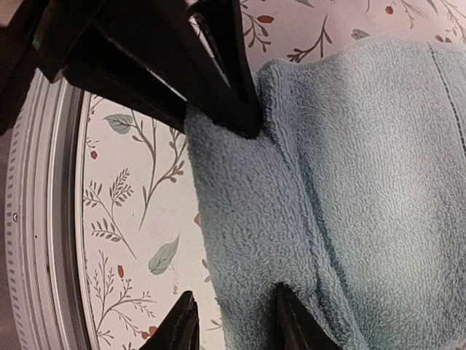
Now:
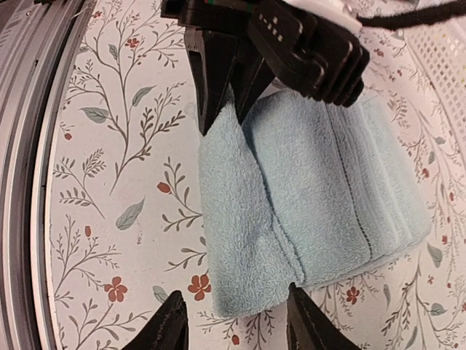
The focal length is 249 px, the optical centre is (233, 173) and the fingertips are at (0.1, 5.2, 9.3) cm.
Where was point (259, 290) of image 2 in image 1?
out of view
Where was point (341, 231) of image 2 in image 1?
[456, 285]
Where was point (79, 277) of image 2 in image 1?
[117, 319]
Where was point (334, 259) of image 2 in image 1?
[434, 333]
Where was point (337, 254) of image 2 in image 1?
[441, 324]
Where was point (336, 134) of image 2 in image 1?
[457, 110]
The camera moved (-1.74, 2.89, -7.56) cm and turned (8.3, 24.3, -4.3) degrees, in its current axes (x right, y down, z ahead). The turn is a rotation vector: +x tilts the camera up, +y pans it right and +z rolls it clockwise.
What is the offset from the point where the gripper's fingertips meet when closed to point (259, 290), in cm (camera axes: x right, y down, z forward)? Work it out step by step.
Same point in image 1: out of view, so can't triangulate
Estimated depth ≈ 13.3 cm
Right of the camera ≈ 1.5 cm
Down from the camera ≈ 6.8 cm
Offset = (right, down, depth) - fingertips = (1.5, 6.8, 13.3) - (0.1, 5.2, 9.3) = (1.4, 1.6, 4.0) cm
If I closed now, would that point be between the fingertips? no
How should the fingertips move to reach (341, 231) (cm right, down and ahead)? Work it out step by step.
Same point in image 1: (456, 285)
Lens distortion: too large to triangulate
Estimated depth ≈ 17.5 cm
Right of the camera ≈ 8.3 cm
Down from the camera ≈ 4.5 cm
Offset = (right, down, depth) - fingertips = (8.3, 4.5, 17.5) - (0.1, 5.2, 9.3) = (8.2, -0.7, 8.2) cm
If I closed now, would that point be between the fingertips? no
